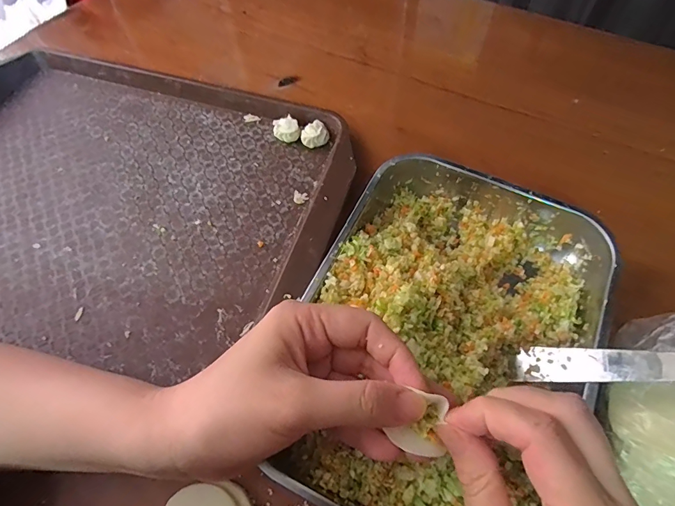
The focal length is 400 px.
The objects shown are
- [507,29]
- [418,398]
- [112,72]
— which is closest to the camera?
[418,398]

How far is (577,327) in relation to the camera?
0.913 feet

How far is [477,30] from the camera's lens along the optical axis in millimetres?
778

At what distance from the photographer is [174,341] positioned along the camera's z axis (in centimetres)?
29.8

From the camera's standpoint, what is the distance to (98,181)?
1.229ft

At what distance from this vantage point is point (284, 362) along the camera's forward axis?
0.638 ft

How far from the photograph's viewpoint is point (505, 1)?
2.335 ft

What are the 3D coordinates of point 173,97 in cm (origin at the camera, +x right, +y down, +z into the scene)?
(-17.7, -16.8, 43.6)

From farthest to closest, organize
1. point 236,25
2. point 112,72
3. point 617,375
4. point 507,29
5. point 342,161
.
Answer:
point 507,29
point 236,25
point 112,72
point 342,161
point 617,375

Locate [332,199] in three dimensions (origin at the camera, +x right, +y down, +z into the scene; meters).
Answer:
(-0.004, -0.044, 0.331)

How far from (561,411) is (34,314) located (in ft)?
1.183

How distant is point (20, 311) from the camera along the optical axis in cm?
31.6

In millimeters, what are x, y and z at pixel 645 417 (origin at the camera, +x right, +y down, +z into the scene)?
(180, 96, 236)

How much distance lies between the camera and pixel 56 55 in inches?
17.81

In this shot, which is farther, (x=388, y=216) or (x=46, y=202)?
(x=46, y=202)

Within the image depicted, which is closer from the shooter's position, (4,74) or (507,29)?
(4,74)

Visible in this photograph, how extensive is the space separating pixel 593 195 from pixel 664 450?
0.768 ft

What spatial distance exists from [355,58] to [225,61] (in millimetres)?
151

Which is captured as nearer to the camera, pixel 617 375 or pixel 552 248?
pixel 617 375

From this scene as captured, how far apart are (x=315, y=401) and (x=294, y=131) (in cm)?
27.8

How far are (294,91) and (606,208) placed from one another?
1.090ft

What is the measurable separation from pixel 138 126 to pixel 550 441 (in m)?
0.431

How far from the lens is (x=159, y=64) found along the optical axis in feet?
1.586
